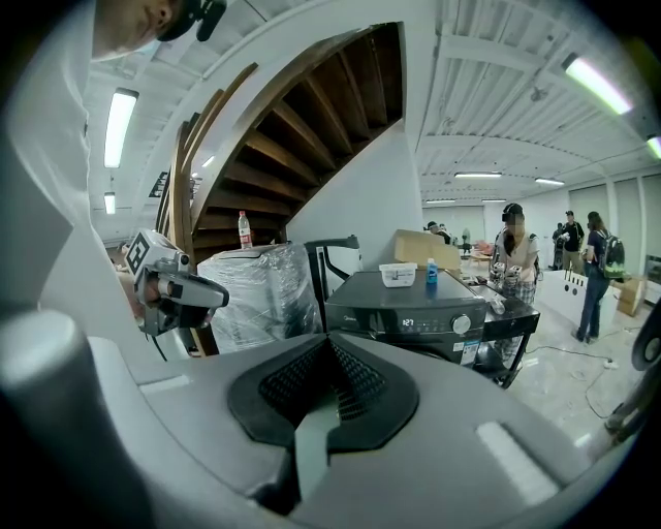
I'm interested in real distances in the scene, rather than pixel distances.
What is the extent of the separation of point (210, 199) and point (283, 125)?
2.493ft

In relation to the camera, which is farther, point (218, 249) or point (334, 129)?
point (218, 249)

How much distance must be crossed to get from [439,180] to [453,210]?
1.64 meters

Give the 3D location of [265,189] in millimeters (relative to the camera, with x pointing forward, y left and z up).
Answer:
(1288, 602, 642)

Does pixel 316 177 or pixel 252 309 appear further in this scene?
pixel 316 177

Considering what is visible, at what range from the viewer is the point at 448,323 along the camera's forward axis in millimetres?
419

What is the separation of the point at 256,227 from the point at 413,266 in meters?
1.71

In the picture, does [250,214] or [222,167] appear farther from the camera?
[250,214]

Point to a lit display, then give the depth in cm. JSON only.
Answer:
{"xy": [409, 323], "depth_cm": 46.4}

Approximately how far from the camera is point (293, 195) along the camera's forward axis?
1697 millimetres

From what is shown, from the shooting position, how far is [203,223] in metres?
1.09

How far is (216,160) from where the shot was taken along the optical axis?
0.83m

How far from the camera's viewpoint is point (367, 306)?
1.701 feet

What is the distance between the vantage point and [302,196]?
186.8cm

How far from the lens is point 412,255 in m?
1.16

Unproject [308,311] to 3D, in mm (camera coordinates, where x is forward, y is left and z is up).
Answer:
(994, 156, -344)

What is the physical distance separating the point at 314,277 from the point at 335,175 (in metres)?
1.29

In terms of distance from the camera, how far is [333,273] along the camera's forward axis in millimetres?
1485

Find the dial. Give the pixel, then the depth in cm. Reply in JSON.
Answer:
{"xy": [462, 323], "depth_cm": 39.1}
